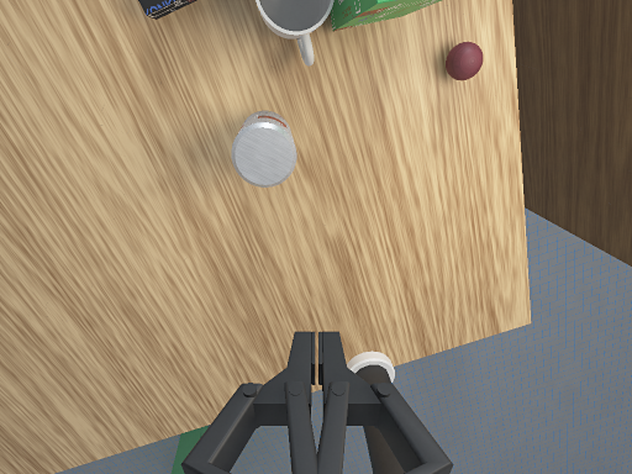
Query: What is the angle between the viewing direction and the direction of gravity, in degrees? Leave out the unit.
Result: 25
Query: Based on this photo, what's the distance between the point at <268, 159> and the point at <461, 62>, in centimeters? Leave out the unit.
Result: 25.9
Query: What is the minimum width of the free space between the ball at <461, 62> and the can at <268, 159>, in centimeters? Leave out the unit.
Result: 20.6
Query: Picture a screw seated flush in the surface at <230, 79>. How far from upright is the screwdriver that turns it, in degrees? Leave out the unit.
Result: 0
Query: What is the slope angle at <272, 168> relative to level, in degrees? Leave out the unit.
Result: 0
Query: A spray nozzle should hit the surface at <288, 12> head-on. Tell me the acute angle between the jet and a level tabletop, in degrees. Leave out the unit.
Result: 90
